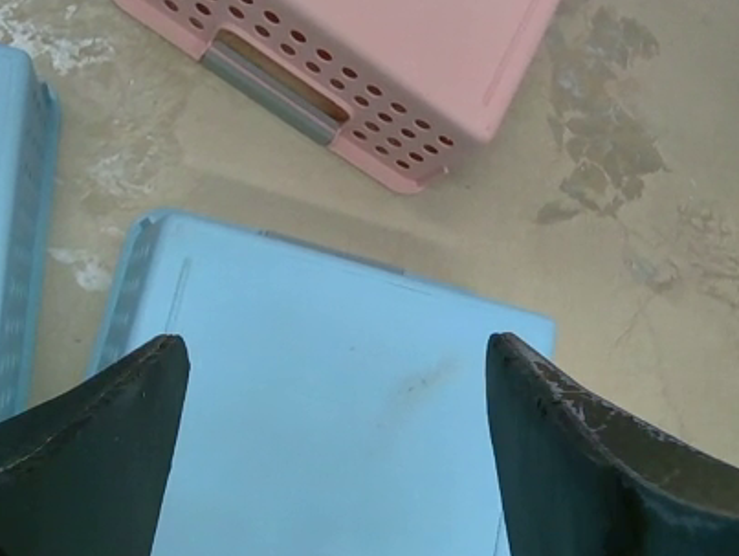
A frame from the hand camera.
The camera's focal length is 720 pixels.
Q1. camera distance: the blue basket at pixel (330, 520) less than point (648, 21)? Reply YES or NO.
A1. YES

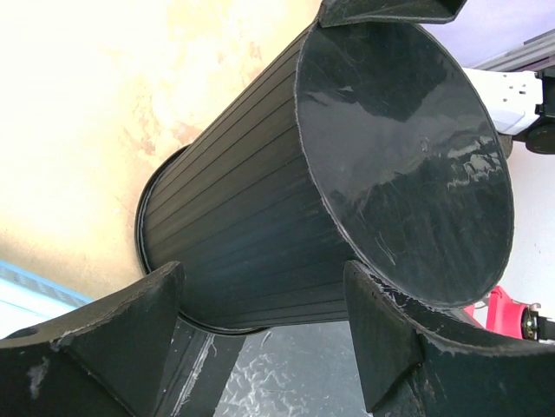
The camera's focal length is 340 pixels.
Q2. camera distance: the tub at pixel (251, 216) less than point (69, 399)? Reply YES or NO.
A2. NO

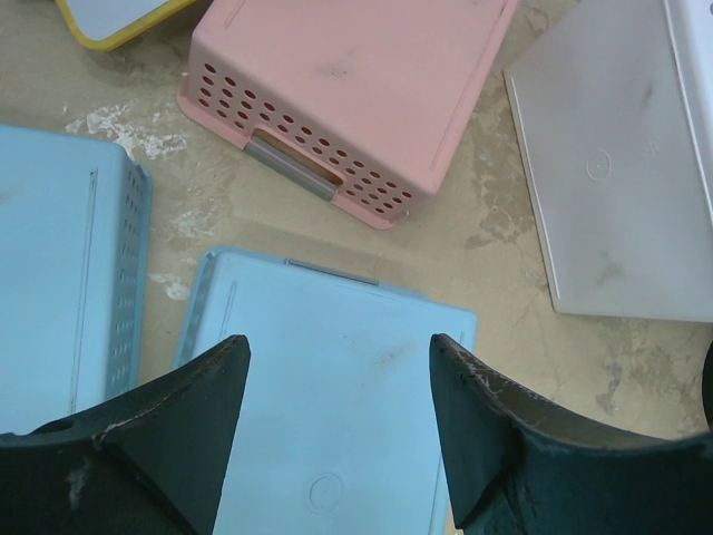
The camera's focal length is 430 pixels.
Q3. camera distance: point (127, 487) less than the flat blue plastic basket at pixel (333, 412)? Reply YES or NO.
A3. YES

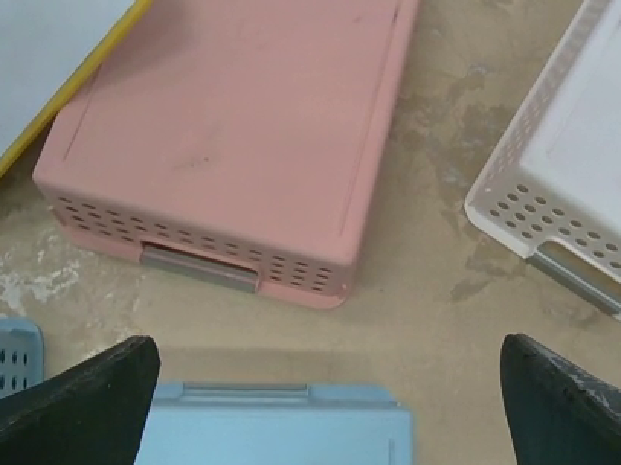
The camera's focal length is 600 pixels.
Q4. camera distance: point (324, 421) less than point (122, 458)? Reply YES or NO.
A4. NO

